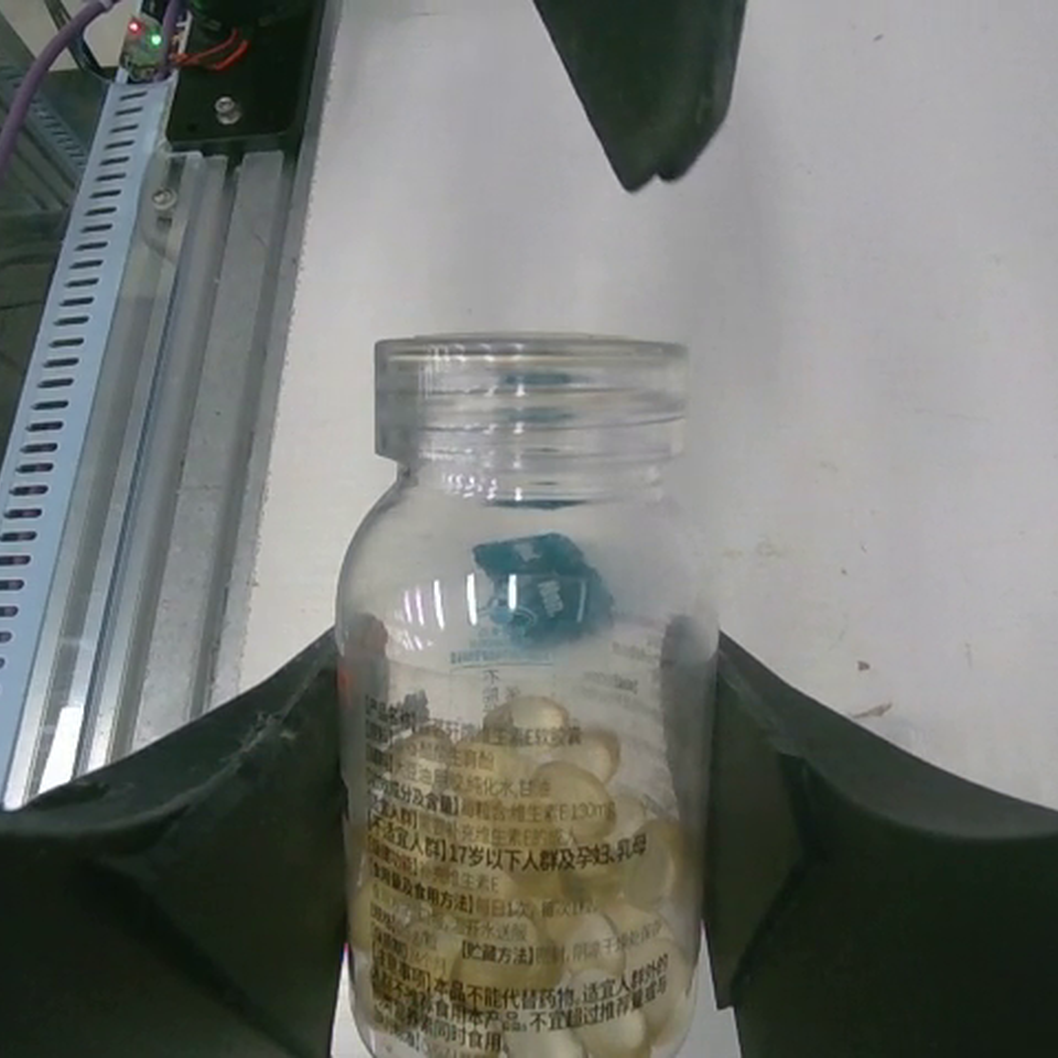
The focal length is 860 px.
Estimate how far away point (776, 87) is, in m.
0.401
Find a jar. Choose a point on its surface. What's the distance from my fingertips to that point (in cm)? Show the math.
Where the fingertips would meet: at (528, 637), depth ~ 14.9 cm
Jar: at (525, 616), depth ~ 9.5 cm
Ahead = object depth - fingertip depth = 9.5 - 14.9 = -5.4 cm
Right of the fingertips ~ 0.0 cm
Down from the fingertips ~ -0.9 cm
Straight-line distance = sqrt(ahead**2 + right**2 + down**2) = sqrt((-5.4)**2 + 0.0**2 + (-0.9)**2) = 5.5 cm
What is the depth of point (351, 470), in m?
0.355
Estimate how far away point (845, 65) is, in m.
0.401
